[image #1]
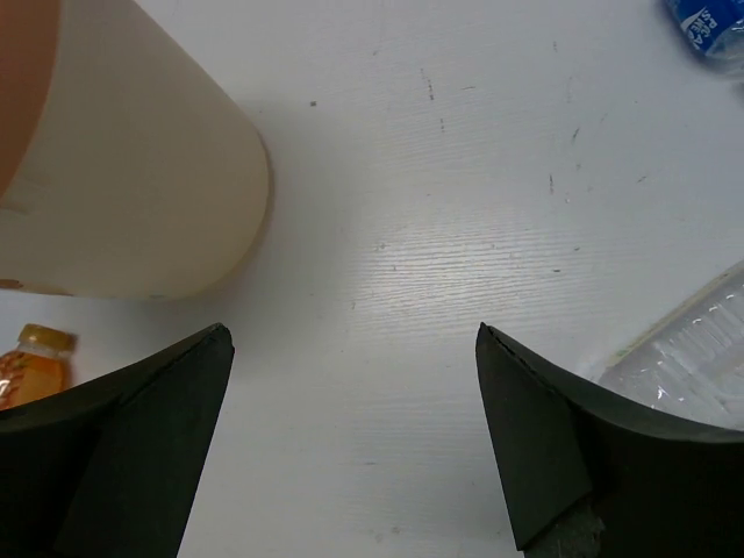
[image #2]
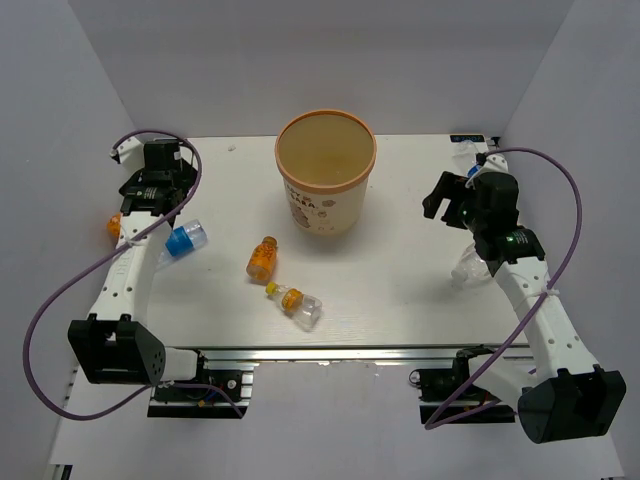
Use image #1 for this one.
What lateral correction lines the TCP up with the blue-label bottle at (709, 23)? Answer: 9.2 in right.
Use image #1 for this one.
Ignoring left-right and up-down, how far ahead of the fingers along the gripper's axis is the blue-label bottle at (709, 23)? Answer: 9.9 in.
